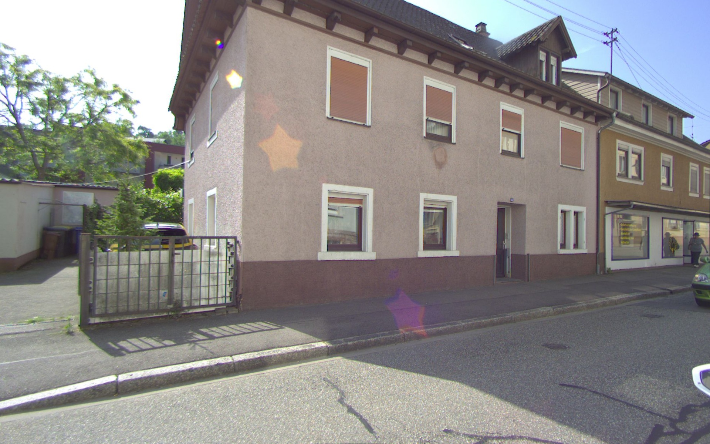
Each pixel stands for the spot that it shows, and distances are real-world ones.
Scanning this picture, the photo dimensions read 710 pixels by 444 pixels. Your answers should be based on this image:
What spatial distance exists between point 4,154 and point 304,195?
72.1ft

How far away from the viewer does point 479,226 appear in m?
9.72

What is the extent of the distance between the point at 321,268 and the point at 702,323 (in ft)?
22.0

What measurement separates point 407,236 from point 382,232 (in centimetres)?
73

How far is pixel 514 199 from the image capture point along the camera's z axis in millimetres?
10484

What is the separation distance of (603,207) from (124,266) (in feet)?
48.5

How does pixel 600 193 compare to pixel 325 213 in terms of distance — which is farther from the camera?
pixel 600 193

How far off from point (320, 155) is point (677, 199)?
18.7 meters

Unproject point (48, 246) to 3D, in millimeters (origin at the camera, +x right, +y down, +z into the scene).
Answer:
(-10770, 750, 12690)

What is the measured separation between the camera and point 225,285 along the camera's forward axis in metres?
6.39

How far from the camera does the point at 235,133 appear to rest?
6725 mm

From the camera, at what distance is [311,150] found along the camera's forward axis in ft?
23.2

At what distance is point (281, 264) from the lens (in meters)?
6.78

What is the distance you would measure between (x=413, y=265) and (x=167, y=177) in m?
19.6

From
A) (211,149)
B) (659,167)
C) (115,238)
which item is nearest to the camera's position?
(115,238)

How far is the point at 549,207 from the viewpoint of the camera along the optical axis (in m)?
11.4

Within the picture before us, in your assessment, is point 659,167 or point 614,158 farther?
point 659,167

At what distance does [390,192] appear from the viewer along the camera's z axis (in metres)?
8.14

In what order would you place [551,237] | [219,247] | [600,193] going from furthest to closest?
[600,193] > [551,237] > [219,247]

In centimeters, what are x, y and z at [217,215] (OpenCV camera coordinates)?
(-304, -20, 788)

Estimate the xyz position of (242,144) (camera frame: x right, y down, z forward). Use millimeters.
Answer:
(-2026, -1352, 6400)

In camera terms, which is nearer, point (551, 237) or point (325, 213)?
point (325, 213)

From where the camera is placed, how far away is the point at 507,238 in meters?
11.1
